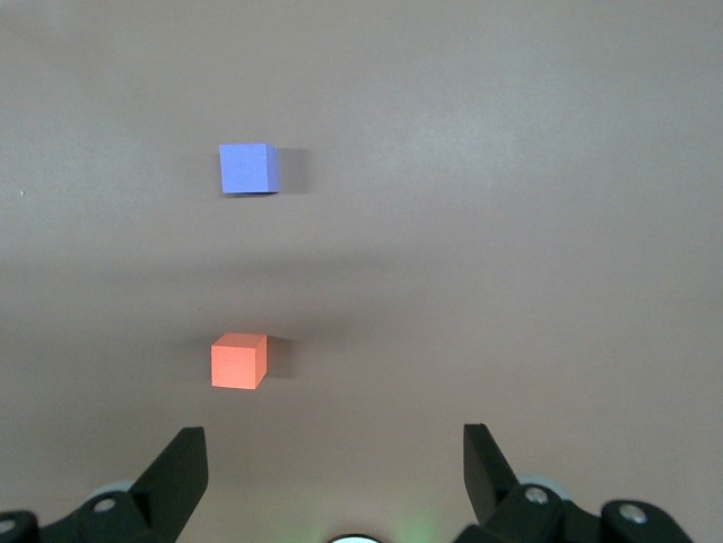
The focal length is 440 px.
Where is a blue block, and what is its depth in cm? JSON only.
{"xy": [250, 164], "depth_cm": 54.8}
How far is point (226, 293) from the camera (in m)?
0.644
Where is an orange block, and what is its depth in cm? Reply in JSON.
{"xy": [237, 353], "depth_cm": 59.7}
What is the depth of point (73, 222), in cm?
63.5
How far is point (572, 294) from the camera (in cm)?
61.7
